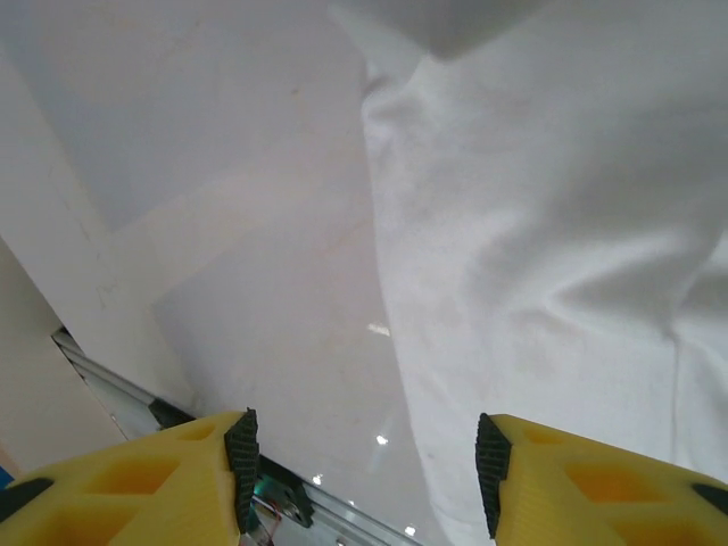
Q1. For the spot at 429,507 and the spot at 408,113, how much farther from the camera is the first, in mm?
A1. The spot at 429,507 is farther by 132 millimetres.

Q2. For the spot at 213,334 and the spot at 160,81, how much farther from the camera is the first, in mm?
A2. The spot at 213,334 is farther by 109 millimetres.

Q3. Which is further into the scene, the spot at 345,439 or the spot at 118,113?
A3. The spot at 345,439 is further.

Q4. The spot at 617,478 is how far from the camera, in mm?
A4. Approximately 69 millimetres.

